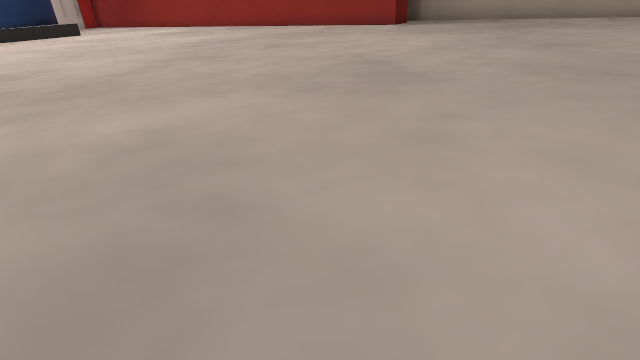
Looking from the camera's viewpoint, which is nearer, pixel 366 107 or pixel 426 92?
pixel 366 107

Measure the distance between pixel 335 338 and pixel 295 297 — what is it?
0.018 metres

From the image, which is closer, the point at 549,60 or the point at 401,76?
the point at 401,76

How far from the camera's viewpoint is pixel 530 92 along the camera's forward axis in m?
0.285

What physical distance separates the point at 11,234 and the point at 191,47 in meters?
0.736

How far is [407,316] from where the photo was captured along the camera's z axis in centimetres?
9.4

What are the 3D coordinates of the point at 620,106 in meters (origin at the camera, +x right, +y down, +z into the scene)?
(0.190, -0.047, 0.240)

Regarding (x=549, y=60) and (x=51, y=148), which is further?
(x=549, y=60)

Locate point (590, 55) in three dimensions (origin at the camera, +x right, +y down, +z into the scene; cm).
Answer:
(29.5, -13.6, 41.4)

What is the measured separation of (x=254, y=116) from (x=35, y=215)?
14.9 centimetres

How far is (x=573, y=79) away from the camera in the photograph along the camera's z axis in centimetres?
31.5

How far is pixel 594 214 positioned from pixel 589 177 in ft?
0.106

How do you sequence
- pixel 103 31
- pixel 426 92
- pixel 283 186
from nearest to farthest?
pixel 283 186
pixel 426 92
pixel 103 31

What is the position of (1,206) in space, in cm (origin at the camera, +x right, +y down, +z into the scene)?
(-13.8, 1.2, 16.5)

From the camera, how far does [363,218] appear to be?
137 millimetres

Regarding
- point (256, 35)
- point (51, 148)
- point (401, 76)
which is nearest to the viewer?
point (51, 148)

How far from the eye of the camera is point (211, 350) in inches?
3.48

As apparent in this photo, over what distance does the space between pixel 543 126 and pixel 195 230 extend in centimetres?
19.5

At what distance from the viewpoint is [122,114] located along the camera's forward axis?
0.991ft

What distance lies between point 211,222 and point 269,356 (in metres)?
0.067

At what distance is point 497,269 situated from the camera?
108mm

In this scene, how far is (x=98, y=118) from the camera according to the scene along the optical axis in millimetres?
295

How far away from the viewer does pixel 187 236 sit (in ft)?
0.438
